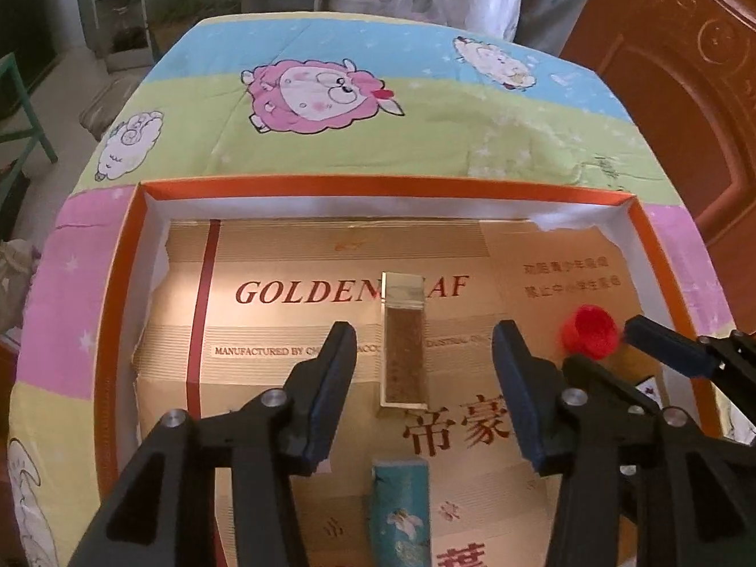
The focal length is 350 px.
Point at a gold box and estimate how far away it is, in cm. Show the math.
Position in the image: (403, 346)
Opposite edges: (382, 341), (424, 341)
Span in the image = 424 - 382 = 42 px
Physical span ~ 1.6 cm
Distance = focal length * physical span / span in the image = 350 * 1.6 / 42 = 13.3 cm
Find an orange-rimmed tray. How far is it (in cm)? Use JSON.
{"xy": [373, 186], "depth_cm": 16.7}
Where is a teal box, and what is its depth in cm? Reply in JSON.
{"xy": [400, 520], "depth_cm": 9.9}
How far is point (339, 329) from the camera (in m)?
0.11
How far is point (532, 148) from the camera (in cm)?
26.6
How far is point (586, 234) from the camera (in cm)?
21.7
